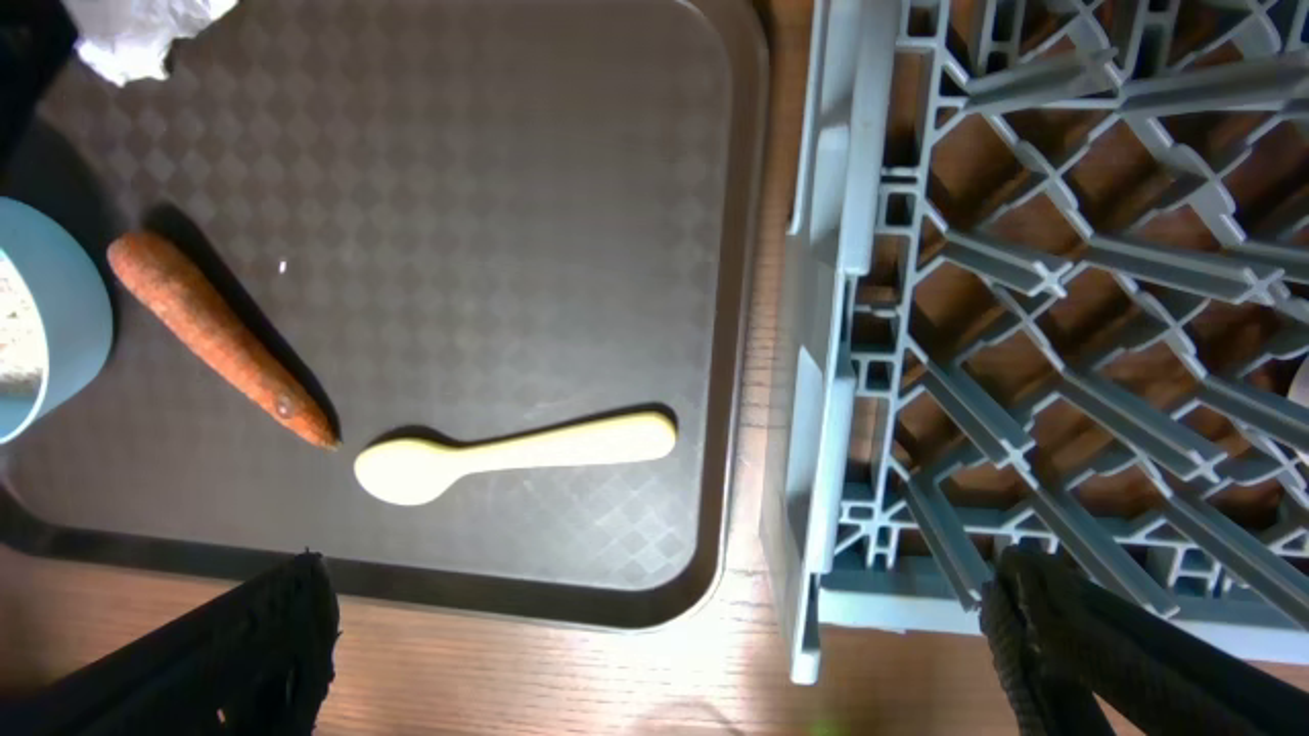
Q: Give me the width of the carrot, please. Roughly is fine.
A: Approx. 2 centimetres.
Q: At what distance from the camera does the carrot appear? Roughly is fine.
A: Approx. 28 centimetres.
